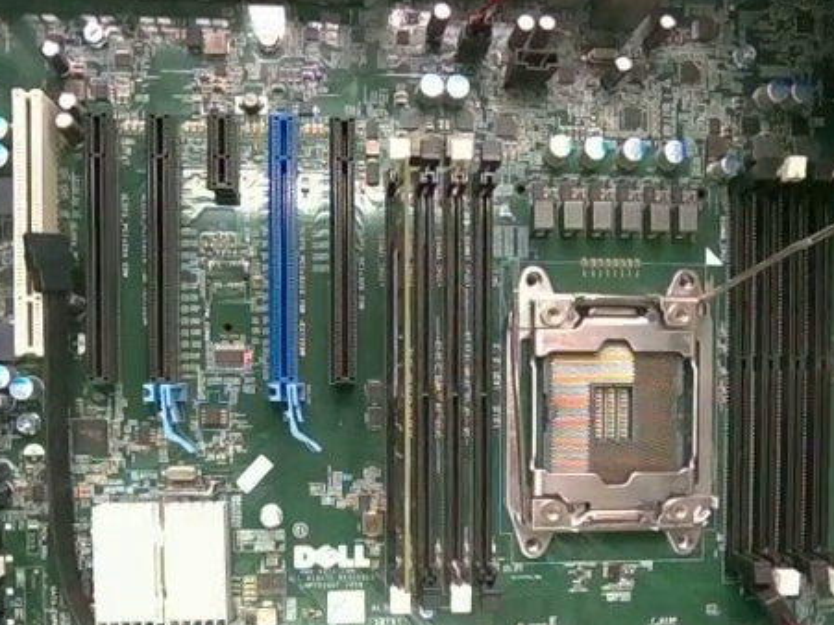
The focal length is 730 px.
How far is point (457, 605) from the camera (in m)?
0.24
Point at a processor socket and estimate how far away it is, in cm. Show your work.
Location: (609, 405)
Endpoints: (608, 295), (612, 532)
Apparent span = sqrt((612 - 608)**2 + (532 - 295)**2) = 237 px
True span ~ 8.4 cm
Depth = focal length * true span / apparent span = 730 * 8.4 / 237 = 25.9 cm
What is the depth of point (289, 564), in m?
0.26
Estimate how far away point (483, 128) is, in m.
0.26
